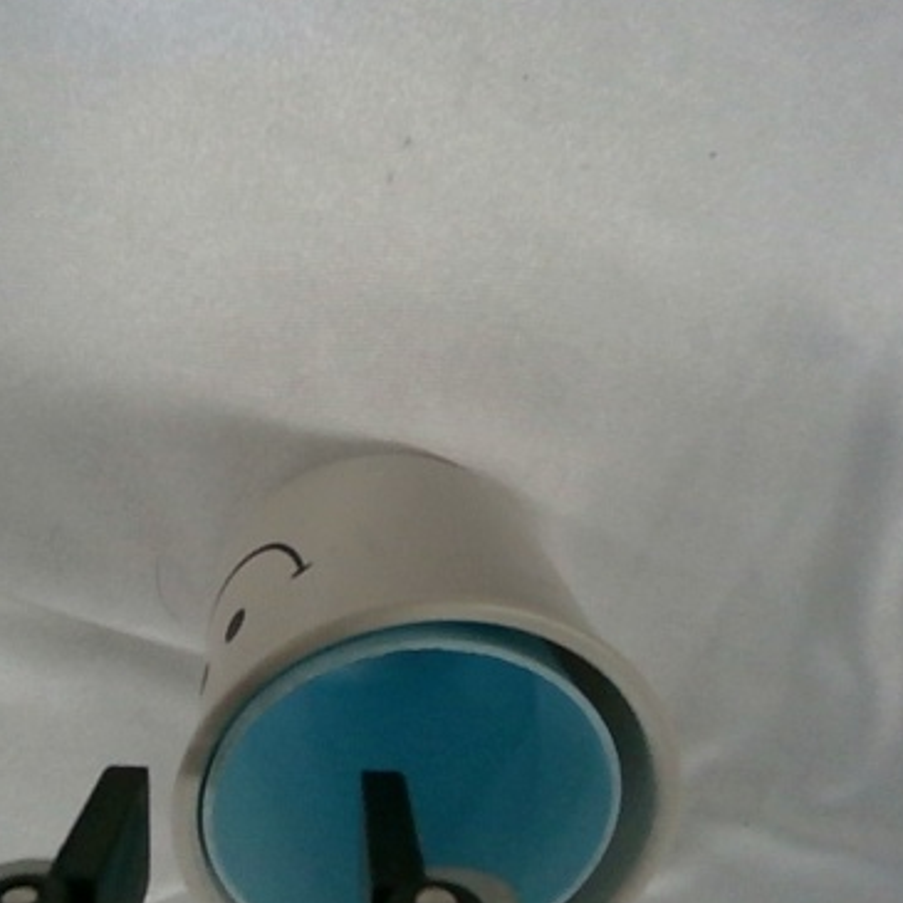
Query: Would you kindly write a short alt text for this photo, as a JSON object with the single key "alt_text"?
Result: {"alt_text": "A pale cup with a smiley face drawn on its side and a round blue disc in its opening, with dark gripper fingers in front"}
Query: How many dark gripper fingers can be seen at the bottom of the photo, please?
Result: Two gripper fingers
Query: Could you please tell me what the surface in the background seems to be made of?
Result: It seems to be made of fabric, with soft folds and wrinkles.
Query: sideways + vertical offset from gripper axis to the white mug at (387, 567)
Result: Right by 0.024 m and up by 0.046 m.
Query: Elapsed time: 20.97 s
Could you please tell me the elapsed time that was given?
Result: The elapsed time given is 20.97 s.
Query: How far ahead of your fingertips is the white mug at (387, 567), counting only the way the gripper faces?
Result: 0.017 m.
